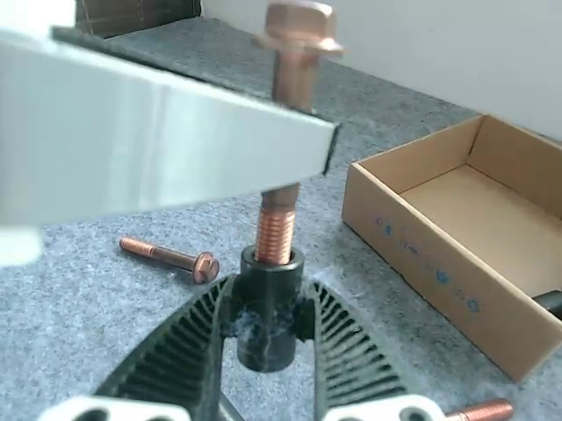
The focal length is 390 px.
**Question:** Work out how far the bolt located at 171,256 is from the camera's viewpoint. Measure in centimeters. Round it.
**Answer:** 26 cm

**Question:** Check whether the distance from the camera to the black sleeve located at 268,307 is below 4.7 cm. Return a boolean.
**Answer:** false

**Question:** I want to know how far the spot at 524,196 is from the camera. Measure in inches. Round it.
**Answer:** 13 in

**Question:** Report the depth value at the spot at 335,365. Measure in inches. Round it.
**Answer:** 3 in

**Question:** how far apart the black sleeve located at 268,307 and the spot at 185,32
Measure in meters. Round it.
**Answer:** 0.67 m

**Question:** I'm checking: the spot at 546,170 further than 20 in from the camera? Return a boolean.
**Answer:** false

